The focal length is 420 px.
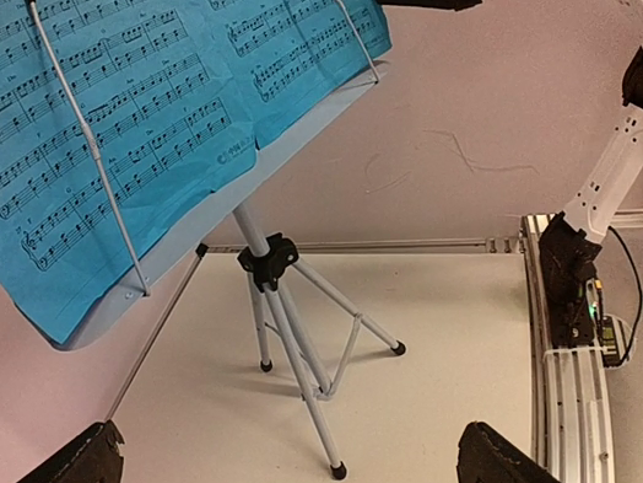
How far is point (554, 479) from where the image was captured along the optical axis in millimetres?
65

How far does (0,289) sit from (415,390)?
2.151 feet

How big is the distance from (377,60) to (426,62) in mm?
260

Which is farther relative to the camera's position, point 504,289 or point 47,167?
point 504,289

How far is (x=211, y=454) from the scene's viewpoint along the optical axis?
1.901ft

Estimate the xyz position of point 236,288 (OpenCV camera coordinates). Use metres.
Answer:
(-0.178, 0.098, 0.856)

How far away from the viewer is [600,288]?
56.8 cm

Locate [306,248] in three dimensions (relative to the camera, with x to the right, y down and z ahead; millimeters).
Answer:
(-34, 16, 912)

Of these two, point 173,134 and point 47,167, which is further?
point 173,134

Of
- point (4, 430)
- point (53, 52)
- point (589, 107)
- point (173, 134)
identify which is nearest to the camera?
point (53, 52)

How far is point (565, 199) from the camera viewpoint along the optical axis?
2.313 feet

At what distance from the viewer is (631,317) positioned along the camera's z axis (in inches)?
21.66

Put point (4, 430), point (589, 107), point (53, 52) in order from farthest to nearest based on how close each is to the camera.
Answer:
1. point (589, 107)
2. point (4, 430)
3. point (53, 52)

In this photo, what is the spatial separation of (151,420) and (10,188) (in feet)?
1.973

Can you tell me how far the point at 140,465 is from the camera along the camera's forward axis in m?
0.583

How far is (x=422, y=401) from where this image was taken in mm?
571

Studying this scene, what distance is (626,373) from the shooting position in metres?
0.489

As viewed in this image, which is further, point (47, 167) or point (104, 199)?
point (104, 199)

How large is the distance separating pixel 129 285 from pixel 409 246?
67.9 centimetres

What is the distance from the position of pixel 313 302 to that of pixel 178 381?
291 millimetres

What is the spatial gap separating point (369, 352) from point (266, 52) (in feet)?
1.642

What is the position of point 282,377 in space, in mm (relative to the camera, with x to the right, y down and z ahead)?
(-62, 225, 662)

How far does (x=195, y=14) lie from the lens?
252mm
